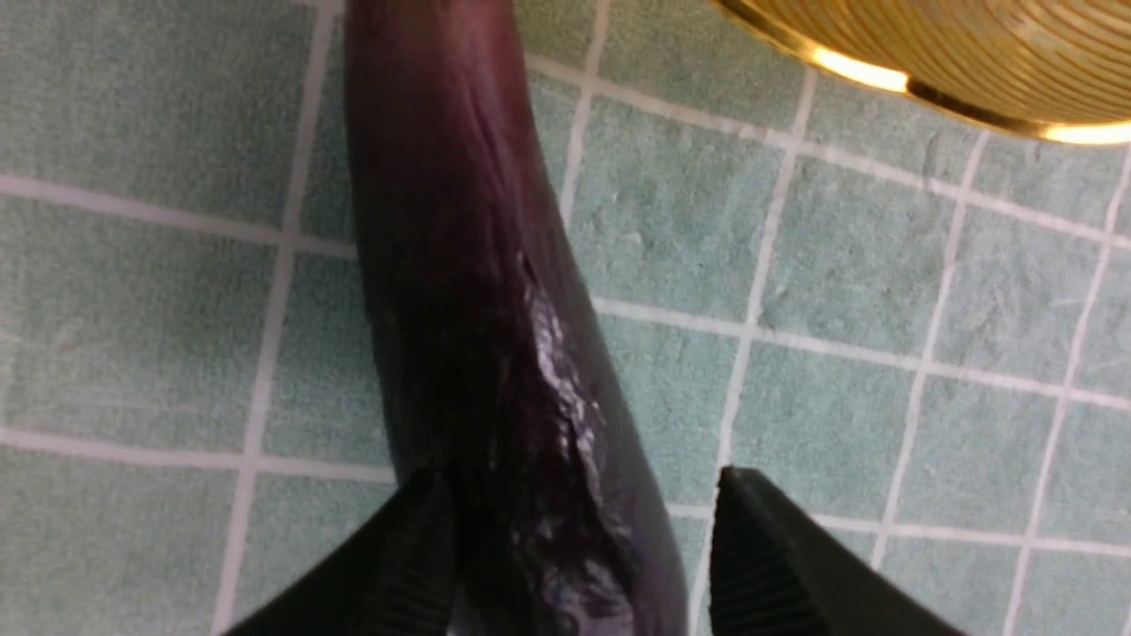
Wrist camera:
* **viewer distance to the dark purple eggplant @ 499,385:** 110 mm
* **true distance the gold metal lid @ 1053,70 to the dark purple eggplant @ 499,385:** 123 mm
